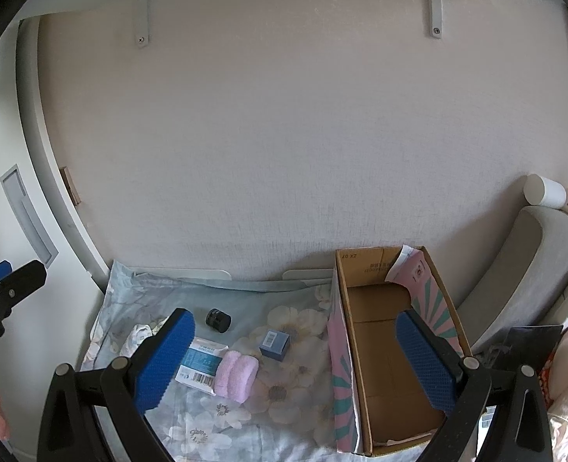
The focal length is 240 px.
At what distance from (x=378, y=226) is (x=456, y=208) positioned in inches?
5.84

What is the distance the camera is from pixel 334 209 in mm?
358

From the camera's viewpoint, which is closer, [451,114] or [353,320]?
[451,114]

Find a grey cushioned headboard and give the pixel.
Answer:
(546, 274)

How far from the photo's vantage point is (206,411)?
28.0 cm

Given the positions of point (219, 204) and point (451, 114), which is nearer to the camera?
point (451, 114)

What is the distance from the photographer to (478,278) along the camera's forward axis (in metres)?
0.42

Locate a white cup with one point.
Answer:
(544, 196)

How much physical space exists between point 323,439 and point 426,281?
32.1cm

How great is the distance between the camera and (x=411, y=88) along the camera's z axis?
240mm

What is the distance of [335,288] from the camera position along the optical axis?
381 millimetres

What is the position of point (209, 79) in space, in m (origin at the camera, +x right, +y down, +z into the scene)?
(-0.099, -0.201, 0.262)

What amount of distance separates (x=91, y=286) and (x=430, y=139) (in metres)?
0.69

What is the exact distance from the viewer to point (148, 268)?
18.30 inches

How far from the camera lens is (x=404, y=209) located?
1.125 feet

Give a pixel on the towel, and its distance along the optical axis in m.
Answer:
(237, 375), 0.297 m

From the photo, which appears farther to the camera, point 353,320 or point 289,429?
point 353,320

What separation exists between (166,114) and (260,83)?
0.14 m

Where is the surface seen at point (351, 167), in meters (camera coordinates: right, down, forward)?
(0.094, -0.089, 0.316)

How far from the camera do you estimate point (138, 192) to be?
0.36 meters
